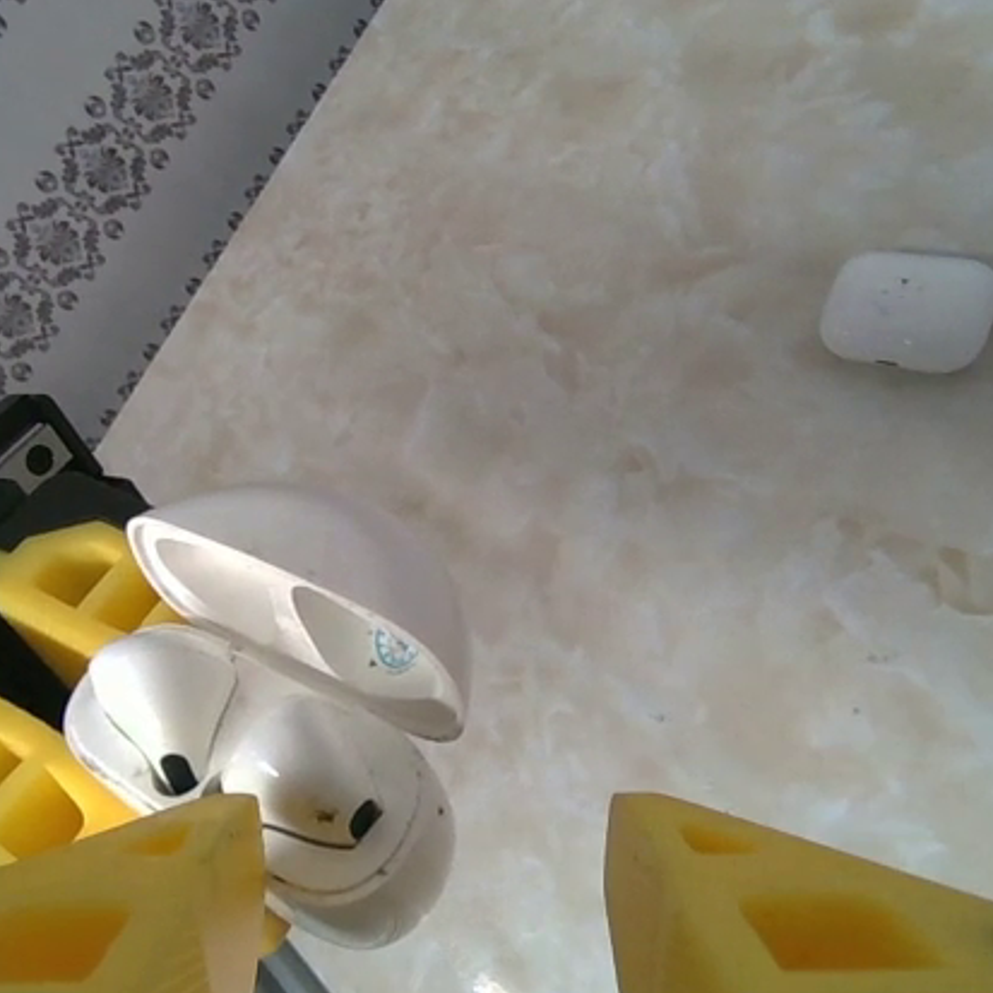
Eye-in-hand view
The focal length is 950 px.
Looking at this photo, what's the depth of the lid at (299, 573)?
9.8 centimetres.

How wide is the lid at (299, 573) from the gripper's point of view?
2.1 centimetres.

